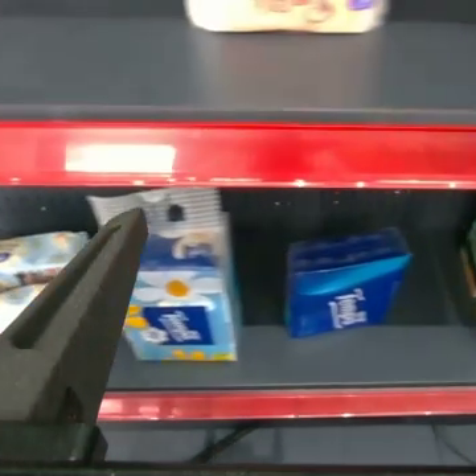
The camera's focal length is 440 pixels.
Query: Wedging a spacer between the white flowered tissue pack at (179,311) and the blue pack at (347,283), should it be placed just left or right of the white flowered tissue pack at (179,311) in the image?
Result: Right
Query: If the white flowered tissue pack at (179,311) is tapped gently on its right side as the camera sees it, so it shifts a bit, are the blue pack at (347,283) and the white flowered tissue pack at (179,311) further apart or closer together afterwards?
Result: Further apart
